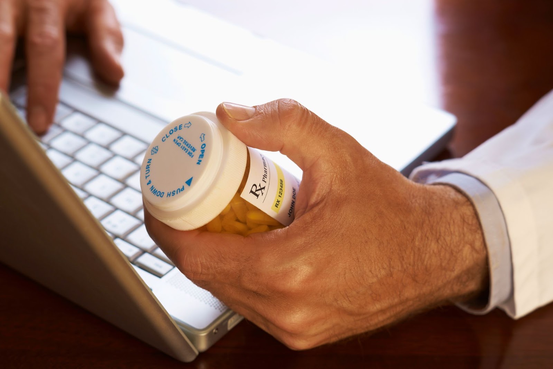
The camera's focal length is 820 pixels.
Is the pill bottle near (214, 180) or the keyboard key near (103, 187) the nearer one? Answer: the pill bottle
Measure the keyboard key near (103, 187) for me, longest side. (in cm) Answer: about 2.0 centimeters
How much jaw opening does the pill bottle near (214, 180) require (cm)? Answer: about 3.7 centimeters
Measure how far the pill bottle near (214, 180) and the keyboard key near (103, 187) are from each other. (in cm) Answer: about 12.3 centimeters
